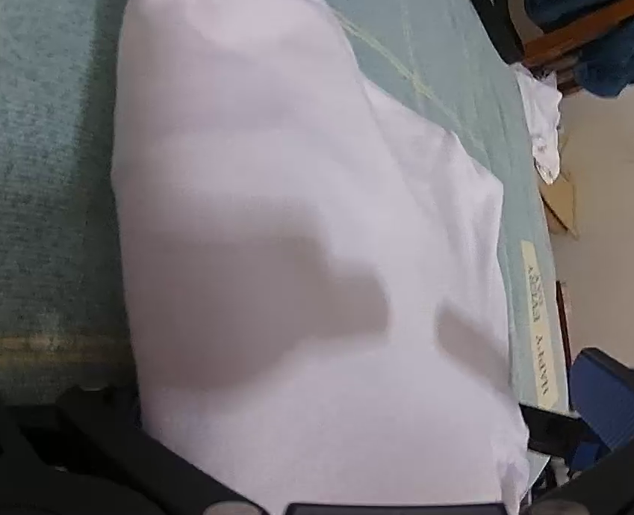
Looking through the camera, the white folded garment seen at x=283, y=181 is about 13.7 centimetres away.
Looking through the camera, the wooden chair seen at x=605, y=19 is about 106.6 centimetres away.
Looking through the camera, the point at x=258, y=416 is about 11.0 centimetres away.
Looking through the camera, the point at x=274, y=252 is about 12.7 centimetres away.
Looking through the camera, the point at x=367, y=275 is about 15.2 centimetres away.
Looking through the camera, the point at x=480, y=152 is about 43.3 centimetres away.
